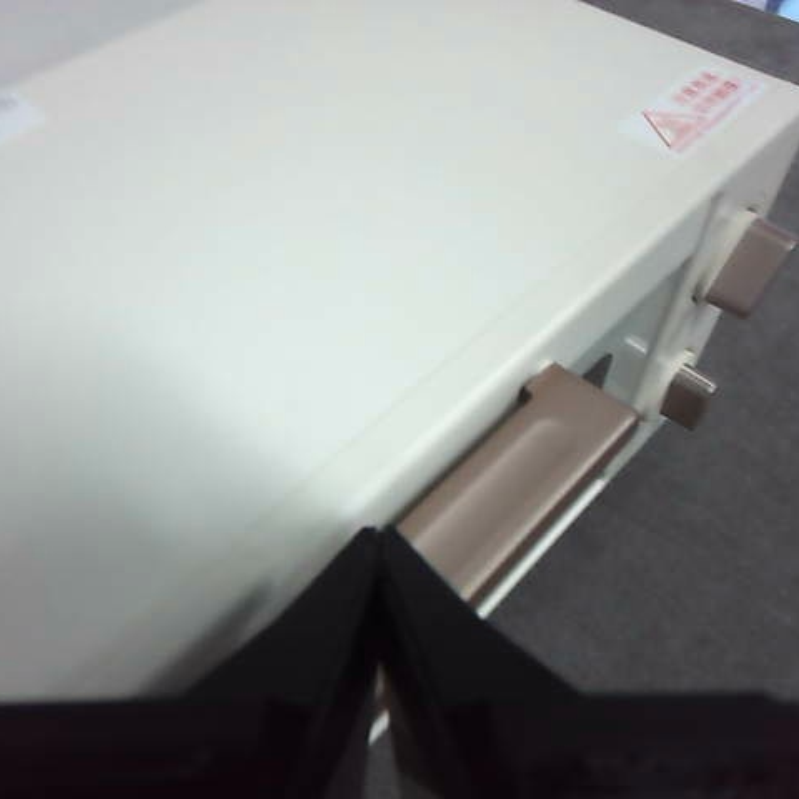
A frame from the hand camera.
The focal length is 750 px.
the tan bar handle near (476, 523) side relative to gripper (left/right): Right
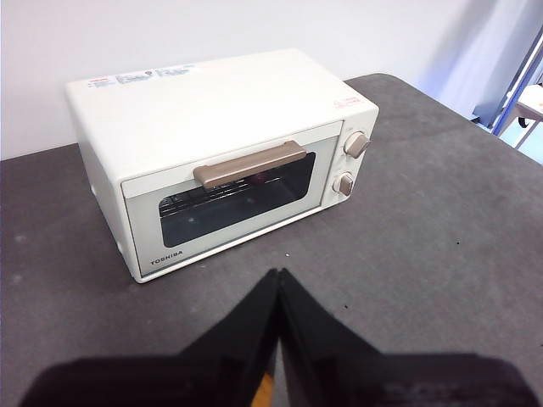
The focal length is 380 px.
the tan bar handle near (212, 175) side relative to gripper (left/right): Left
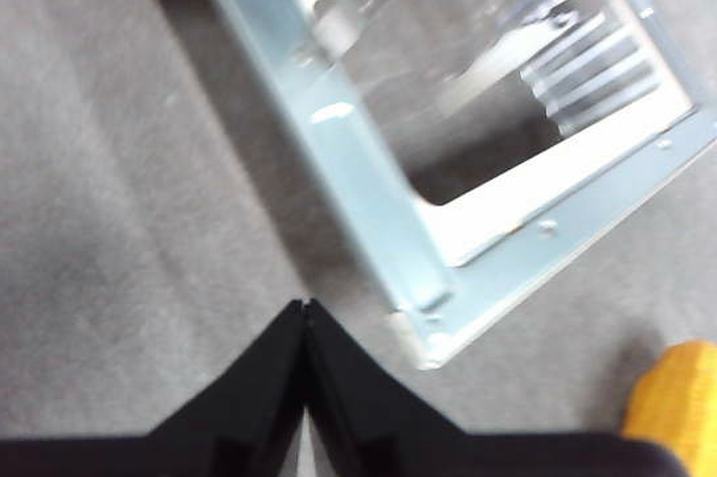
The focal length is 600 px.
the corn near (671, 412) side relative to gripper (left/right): Right
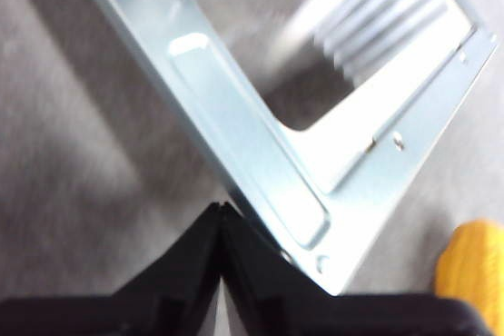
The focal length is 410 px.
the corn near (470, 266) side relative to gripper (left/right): Right
